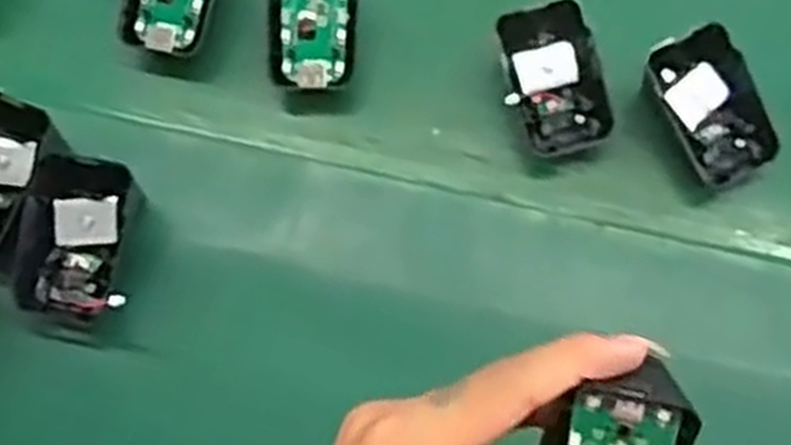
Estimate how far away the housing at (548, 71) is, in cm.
48.7
